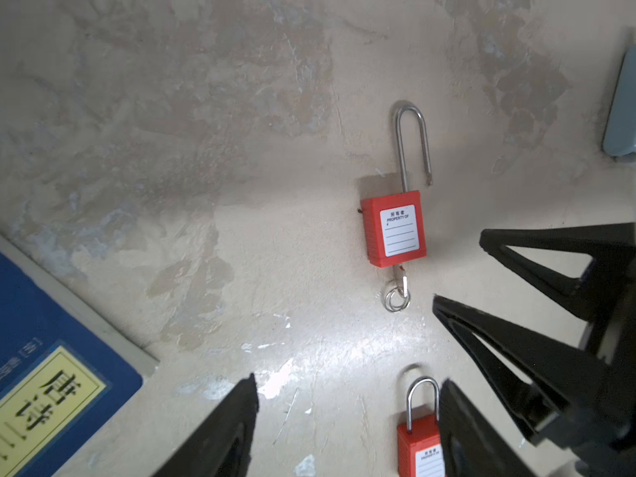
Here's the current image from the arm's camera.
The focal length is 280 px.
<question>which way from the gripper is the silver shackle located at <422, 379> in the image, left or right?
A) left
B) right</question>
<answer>B) right</answer>
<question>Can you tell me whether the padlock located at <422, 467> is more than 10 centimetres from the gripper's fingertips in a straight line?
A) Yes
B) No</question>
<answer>A) Yes</answer>
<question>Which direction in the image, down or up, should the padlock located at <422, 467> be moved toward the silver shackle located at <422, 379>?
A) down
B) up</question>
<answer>B) up</answer>
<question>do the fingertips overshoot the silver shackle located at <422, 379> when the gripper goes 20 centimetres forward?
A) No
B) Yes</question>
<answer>B) Yes</answer>
